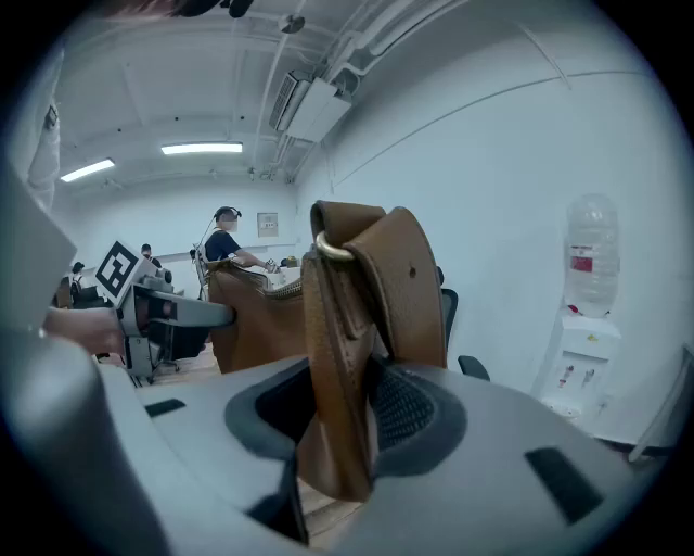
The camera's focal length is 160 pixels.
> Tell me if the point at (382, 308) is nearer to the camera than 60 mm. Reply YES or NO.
NO
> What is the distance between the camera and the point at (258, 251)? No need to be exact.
roughly 327 cm
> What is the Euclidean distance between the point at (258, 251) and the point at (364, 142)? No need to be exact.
roughly 292 cm
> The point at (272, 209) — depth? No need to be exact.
roughly 334 cm
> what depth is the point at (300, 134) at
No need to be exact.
roughly 171 cm
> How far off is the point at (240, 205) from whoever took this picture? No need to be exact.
roughly 295 cm
